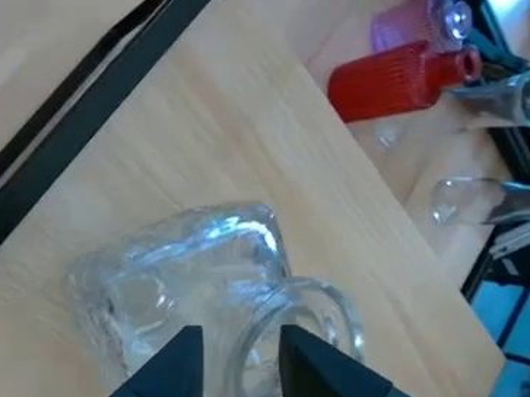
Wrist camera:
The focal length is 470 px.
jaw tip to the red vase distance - 38.2 centimeters
